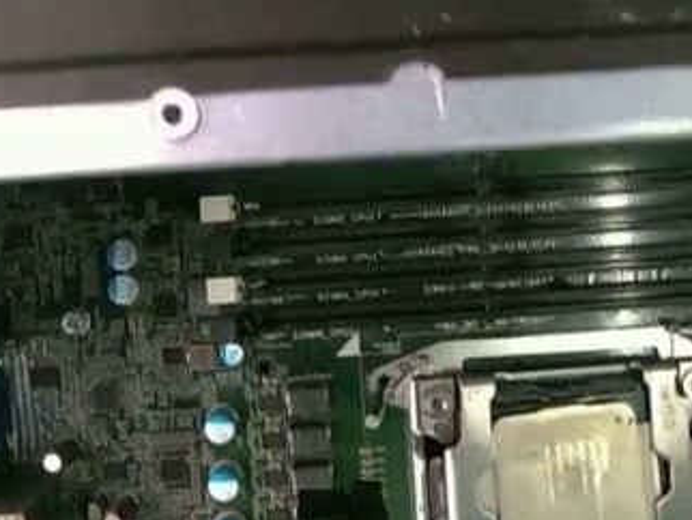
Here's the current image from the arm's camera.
Quick one: depth of pixel column 147, row 508? Report lengths in m. Just the number.
0.230

Tell me the distance from the camera to pixel column 680, row 170. Report lengths in m. Just the number.
0.232

Please report the distance between the lens and pixel column 650, row 1. Report lengths in m. Just the number.
0.079

Give me the direct distance from pixel column 650, row 1 to pixel column 78, row 267. Report lengths in m. Just the number.
0.178

Compute the depth of pixel column 635, row 512 in camera coordinates. Report lengths in m. Just the number.
0.232

